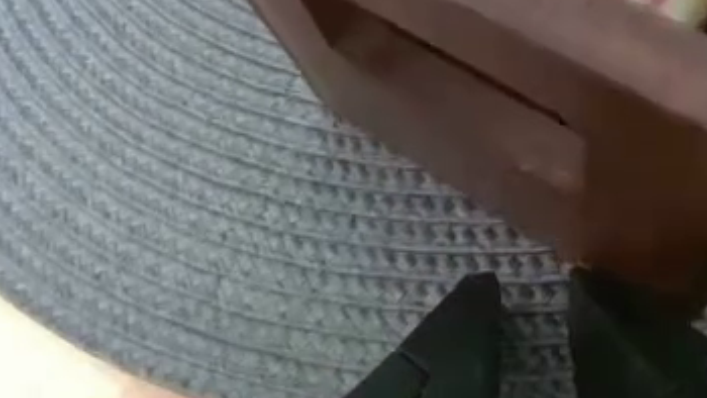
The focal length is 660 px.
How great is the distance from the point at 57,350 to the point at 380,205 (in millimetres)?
66

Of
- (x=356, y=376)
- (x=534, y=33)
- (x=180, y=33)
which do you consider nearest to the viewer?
(x=534, y=33)

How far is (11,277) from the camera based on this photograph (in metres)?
0.141

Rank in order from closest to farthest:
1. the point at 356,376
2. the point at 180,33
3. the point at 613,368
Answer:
the point at 613,368, the point at 356,376, the point at 180,33

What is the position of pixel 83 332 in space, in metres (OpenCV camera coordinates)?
(-0.049, 0.024, 0.132)

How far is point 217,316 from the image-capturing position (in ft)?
0.411

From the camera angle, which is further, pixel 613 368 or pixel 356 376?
pixel 356 376

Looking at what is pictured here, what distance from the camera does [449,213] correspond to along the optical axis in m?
0.117

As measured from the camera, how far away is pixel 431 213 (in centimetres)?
11.8

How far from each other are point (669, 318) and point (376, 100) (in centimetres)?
5.6

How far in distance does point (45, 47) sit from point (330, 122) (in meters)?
0.072

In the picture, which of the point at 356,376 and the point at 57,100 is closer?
the point at 356,376

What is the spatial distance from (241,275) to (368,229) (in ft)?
0.082

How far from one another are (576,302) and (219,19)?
98 millimetres

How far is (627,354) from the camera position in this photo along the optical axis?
7.3 cm

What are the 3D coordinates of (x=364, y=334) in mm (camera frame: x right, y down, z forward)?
(2, 23, 115)

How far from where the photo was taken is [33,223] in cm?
14.4

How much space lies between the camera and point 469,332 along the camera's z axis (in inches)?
3.10

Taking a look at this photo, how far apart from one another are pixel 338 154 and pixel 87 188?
2.07 inches

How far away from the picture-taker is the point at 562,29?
0.057m

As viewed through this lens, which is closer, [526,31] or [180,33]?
[526,31]

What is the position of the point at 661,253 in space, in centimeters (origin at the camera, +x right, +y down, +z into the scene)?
(3.9, 0.7, 7.9)

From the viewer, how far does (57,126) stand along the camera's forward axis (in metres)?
0.150
